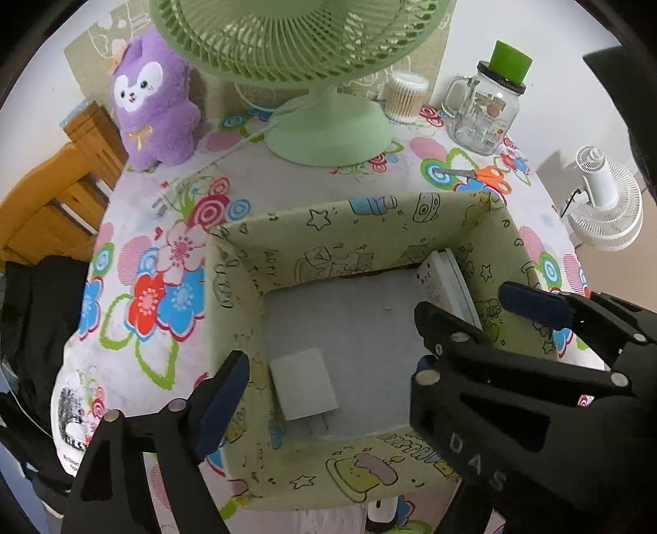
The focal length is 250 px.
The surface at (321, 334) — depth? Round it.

8 in.

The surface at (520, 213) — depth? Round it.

10 in.

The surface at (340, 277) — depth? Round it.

9 in.

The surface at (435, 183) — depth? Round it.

11 in.

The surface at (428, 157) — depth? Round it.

11 in.

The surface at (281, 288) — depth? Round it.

8 in.

